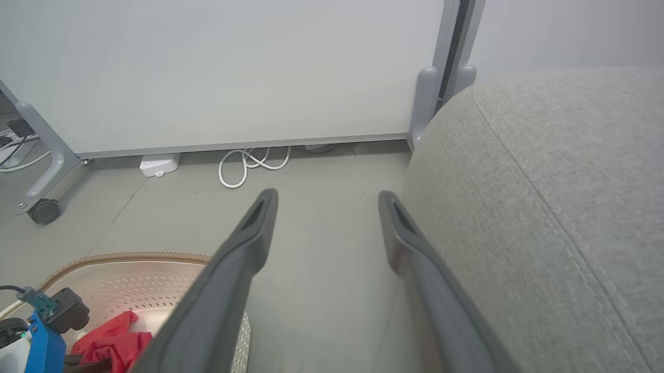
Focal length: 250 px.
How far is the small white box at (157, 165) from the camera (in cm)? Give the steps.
True span ≈ 10.2 cm
Opposite edges: (139, 167), (178, 164)
Span in pixels = √((178 - 139)² + (167 - 164)²) = 39 px
Depth = focal length · true span / span in pixels = 250 · 10.2 / 39 = 65.4 cm
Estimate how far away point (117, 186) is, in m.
0.684
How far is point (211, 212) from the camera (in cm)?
60.0
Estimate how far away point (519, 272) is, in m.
0.141
